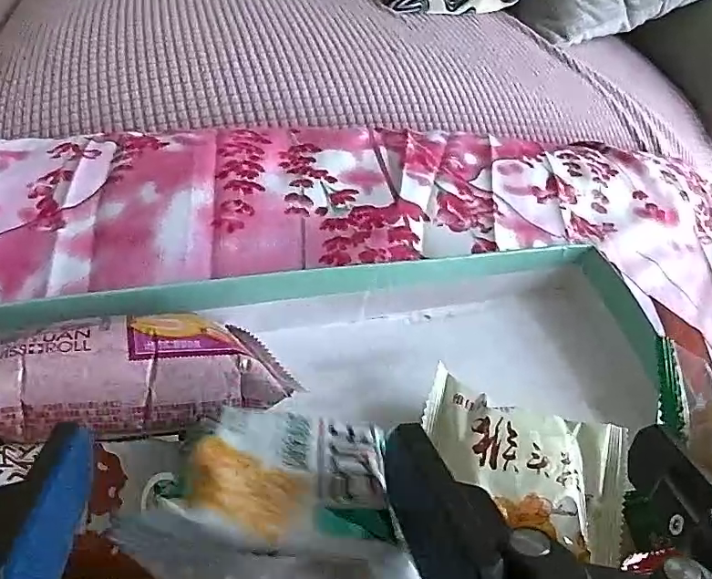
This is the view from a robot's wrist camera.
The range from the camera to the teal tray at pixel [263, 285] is 20.4 centimetres.
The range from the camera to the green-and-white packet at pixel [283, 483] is 10.4 centimetres.
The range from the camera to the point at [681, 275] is 32.1 centimetres.
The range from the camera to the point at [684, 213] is 36.7 centimetres.
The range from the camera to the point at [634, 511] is 18.3 centimetres.
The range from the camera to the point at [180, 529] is 9.3 centimetres.
